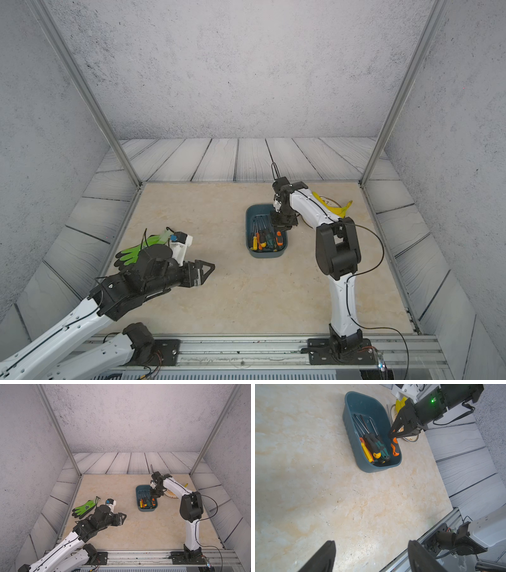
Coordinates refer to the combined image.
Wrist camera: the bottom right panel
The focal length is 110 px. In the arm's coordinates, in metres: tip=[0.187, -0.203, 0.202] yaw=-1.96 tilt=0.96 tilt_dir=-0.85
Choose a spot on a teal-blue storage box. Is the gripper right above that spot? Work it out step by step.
Teal-blue storage box: pixel (362, 403)
Going straight down, the gripper lands at: (324, 532)
Offset right in the image ≈ 0.062 m
Offset up in the image ≈ 0.386 m
Image right, in the arm's axes = (cos(yaw), sin(yaw)) = (cos(-1.96), sin(-1.96)) = (-0.379, -0.925)
Image up, in the arm's axes = (-sin(yaw), cos(yaw)) = (0.925, -0.379)
Move = offset right × image right + offset up × image up = 0.062 × (-0.379, -0.925) + 0.386 × (0.925, -0.379) = (0.334, -0.204) m
New position = tip + move = (0.187, -0.203) + (0.334, -0.204) = (0.521, -0.407) m
Distance to move = √(0.334² + (-0.204)²) = 0.391 m
Lined up (within 0.02 m)? 0.391 ≥ 0.02, so no
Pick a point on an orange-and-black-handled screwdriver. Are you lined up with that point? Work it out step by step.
Orange-and-black-handled screwdriver: pixel (394, 447)
Going straight down, the gripper lands at: (324, 532)
Offset right in the image ≈ 0.178 m
Offset up in the image ≈ 0.243 m
Image right, in the arm's axes = (cos(yaw), sin(yaw)) = (cos(-1.96), sin(-1.96)) = (-0.379, -0.925)
Image up, in the arm's axes = (-sin(yaw), cos(yaw)) = (0.925, -0.379)
Move = offset right × image right + offset up × image up = 0.178 × (-0.379, -0.925) + 0.243 × (0.925, -0.379) = (0.157, -0.257) m
New position = tip + move = (0.187, -0.203) + (0.157, -0.257) = (0.344, -0.460) m
Distance to move = √(0.157² + (-0.257)²) = 0.301 m
Lined up (within 0.02 m)? 0.301 ≥ 0.02, so no
